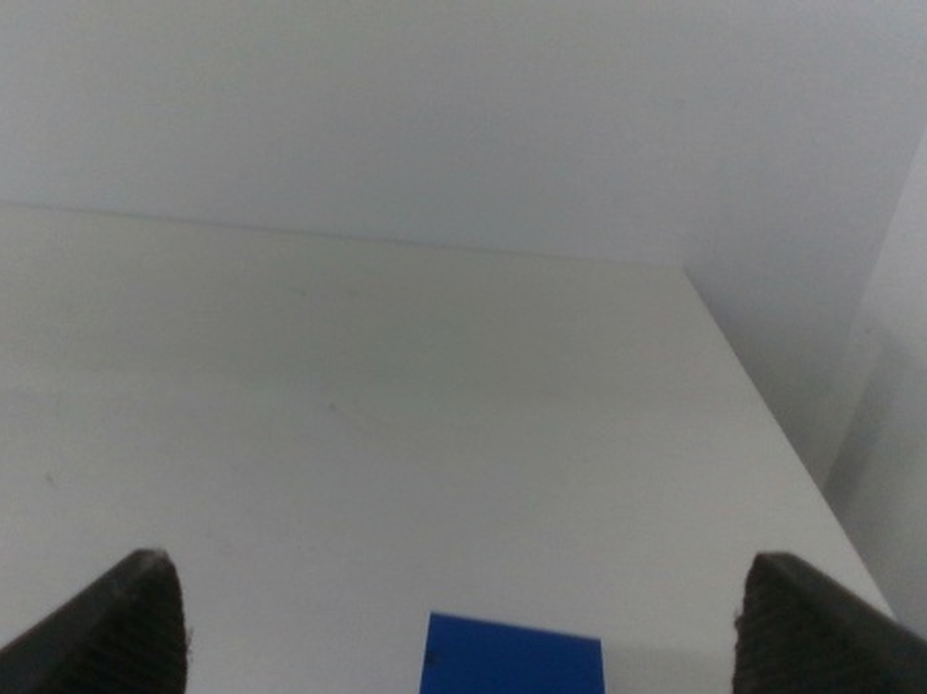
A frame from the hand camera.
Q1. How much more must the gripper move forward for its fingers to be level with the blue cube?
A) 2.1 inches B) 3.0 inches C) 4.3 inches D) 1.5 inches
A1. C

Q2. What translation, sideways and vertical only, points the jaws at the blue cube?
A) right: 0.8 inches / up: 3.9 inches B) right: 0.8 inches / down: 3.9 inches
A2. B

